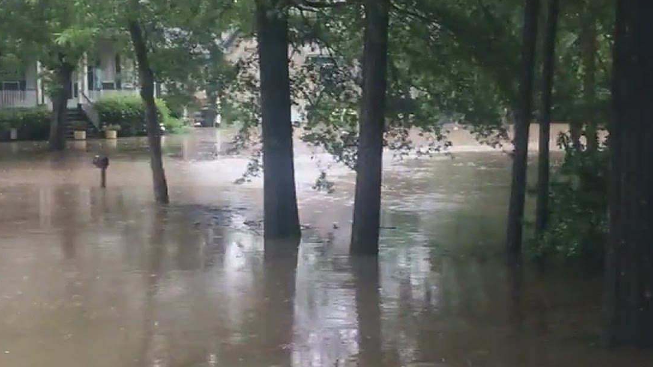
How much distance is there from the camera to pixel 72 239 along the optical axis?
16.5 metres

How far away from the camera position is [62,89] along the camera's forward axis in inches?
1420

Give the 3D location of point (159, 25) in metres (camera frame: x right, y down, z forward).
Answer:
(-2.90, -2.75, 19.84)

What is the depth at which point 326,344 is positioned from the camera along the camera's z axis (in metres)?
9.85

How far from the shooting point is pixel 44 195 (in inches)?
901

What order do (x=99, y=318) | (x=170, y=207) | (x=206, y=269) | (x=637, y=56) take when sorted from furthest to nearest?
(x=170, y=207) > (x=206, y=269) > (x=99, y=318) > (x=637, y=56)

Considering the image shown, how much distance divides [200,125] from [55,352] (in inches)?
1657

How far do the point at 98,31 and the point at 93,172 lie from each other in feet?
31.3

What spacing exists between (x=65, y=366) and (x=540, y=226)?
24.0 ft

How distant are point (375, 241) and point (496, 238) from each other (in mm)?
2875

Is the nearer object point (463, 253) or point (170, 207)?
point (463, 253)

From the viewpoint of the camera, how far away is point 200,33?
19.3 metres

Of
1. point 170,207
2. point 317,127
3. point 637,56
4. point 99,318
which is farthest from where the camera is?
point 170,207

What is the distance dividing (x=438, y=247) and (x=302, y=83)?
318cm

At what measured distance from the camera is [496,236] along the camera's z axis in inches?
676

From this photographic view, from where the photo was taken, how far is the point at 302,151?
35.0 metres

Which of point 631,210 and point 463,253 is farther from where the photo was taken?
point 463,253

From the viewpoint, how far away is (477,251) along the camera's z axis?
15630 millimetres

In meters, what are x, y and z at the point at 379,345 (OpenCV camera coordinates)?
(0.45, 1.38, 9.83)

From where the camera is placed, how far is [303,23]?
1606cm

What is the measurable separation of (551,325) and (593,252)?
3.55 metres

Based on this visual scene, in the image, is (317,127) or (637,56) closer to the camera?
(637,56)

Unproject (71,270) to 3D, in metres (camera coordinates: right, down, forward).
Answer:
(-3.07, 1.05, 13.71)
